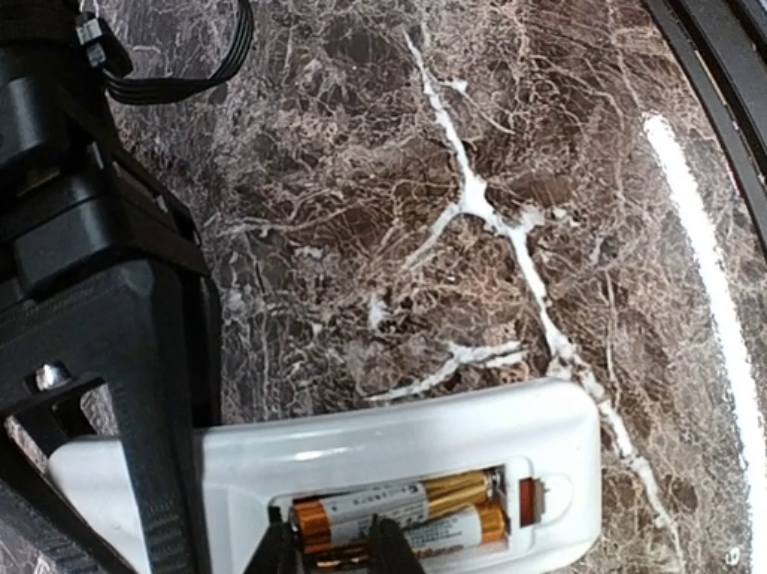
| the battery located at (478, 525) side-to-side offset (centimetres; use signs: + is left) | -3.2 |
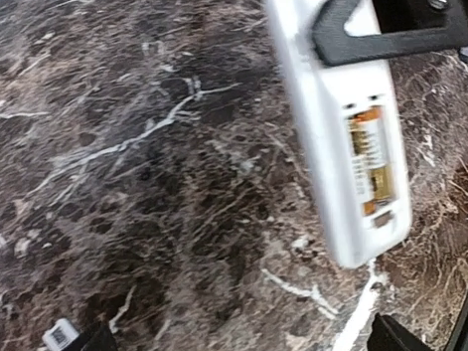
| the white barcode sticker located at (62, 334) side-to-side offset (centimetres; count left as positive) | 12.7 |
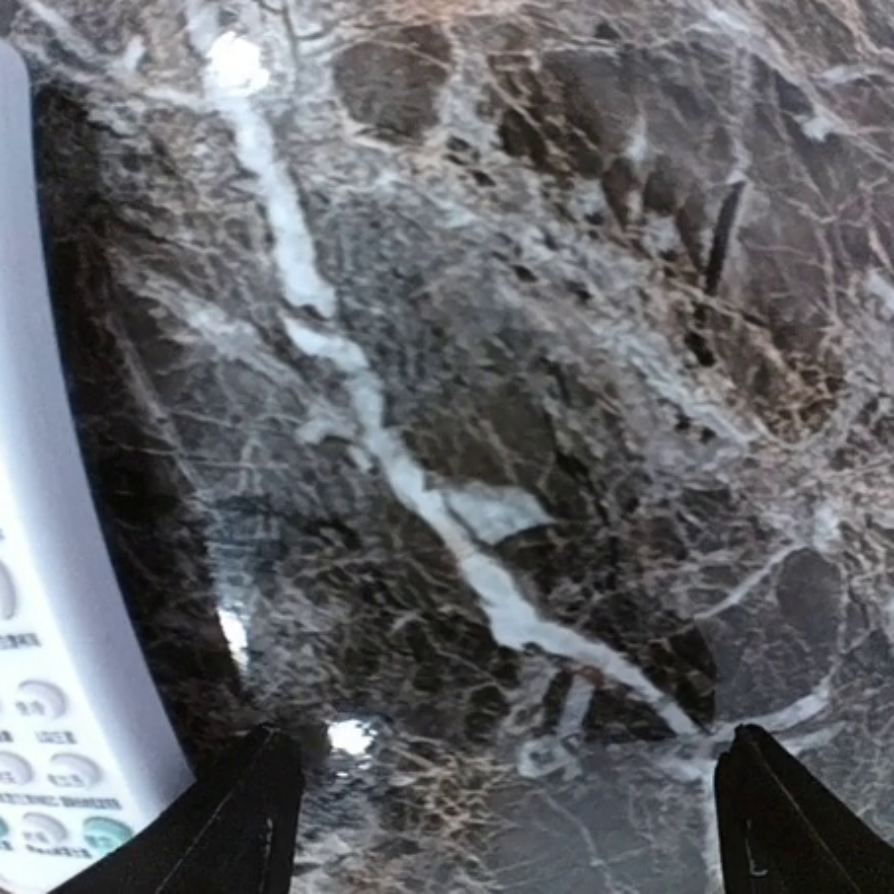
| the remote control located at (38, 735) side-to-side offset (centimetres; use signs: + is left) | 6.4 |
